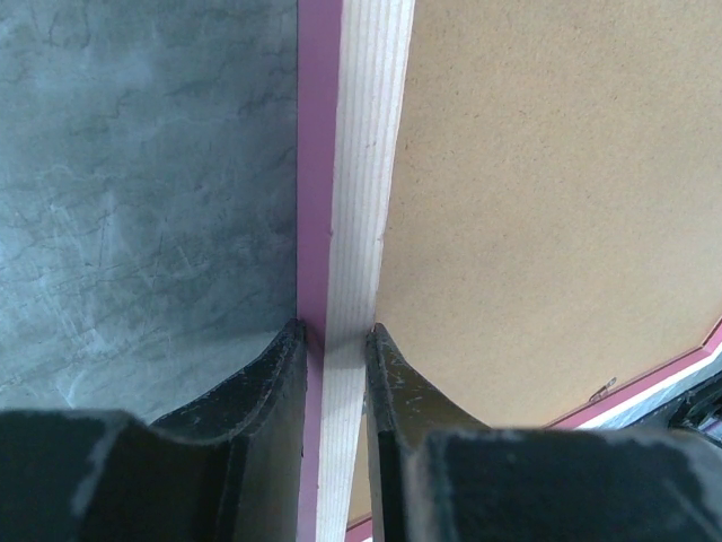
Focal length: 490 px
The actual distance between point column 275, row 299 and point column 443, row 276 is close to 5.6 centimeters.
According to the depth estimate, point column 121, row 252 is 11.1 centimeters from the camera.
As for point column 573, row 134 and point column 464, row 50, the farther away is point column 573, row 134.
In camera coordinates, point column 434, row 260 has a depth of 15.5 centimeters.
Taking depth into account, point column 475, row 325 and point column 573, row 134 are 7.7 centimeters apart.
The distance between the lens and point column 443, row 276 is 16.1 centimeters.
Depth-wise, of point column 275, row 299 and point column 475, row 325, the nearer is point column 275, row 299.
